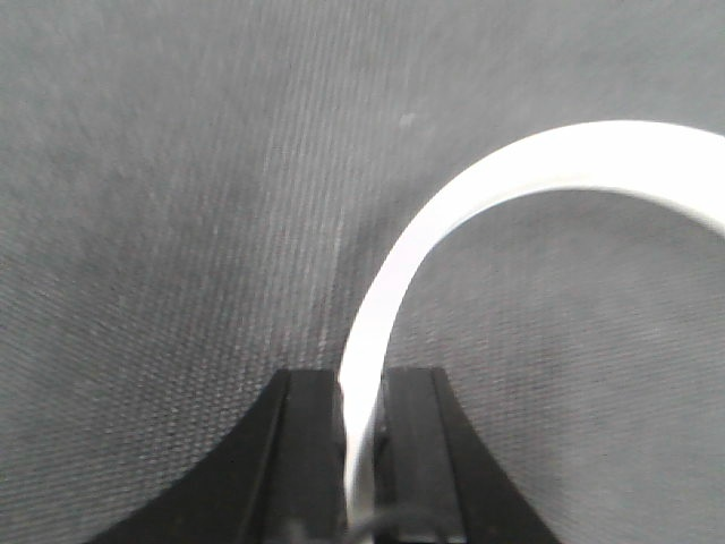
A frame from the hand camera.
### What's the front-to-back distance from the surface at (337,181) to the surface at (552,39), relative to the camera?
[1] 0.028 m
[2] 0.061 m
1

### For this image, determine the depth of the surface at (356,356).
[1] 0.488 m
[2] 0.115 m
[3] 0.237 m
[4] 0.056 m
2

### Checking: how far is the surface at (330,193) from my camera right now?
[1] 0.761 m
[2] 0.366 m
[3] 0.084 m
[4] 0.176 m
4

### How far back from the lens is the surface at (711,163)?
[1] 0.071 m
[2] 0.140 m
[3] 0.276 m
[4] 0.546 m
2

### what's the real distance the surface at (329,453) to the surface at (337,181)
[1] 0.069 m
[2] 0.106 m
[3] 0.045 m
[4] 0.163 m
2

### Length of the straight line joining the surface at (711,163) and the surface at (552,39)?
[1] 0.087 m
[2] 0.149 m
1

